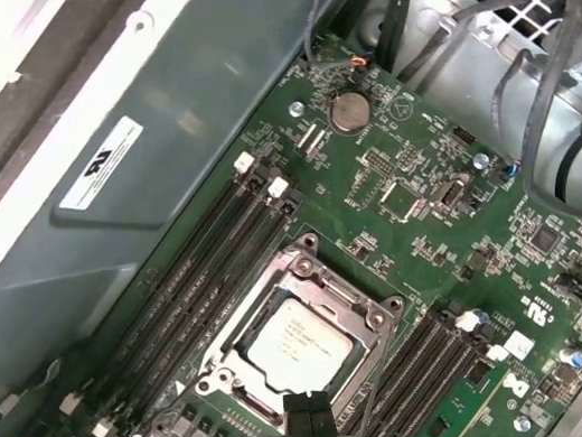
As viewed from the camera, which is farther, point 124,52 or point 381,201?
point 381,201

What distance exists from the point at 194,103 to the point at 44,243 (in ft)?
0.22

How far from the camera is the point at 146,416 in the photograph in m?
0.23

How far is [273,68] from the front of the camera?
0.734ft

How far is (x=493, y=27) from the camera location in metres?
0.25

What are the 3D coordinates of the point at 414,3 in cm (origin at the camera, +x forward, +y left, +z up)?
(25.8, -7.0, 12.2)

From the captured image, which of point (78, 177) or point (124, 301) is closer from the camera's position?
point (78, 177)

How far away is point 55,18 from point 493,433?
261 mm

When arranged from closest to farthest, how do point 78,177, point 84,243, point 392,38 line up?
point 78,177 < point 84,243 < point 392,38

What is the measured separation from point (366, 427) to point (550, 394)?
0.10m

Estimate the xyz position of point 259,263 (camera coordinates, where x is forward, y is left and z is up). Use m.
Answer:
(0.231, 0.017, -0.024)

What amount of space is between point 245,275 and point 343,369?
2.75 inches

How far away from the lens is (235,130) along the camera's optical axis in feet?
0.75

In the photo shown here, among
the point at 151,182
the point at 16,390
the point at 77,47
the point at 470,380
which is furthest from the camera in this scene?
the point at 470,380

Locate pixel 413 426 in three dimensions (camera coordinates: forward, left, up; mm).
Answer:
(226, -64, -108)

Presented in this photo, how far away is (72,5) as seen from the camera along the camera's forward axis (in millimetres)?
83

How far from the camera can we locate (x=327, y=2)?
22.7 cm

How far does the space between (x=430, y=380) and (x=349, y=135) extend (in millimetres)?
134

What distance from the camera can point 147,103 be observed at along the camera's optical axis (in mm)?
122

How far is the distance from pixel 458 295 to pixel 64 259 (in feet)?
0.62

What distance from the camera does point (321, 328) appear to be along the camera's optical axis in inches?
8.80

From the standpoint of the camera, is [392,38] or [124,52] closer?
[124,52]

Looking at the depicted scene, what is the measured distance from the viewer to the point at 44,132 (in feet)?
0.27
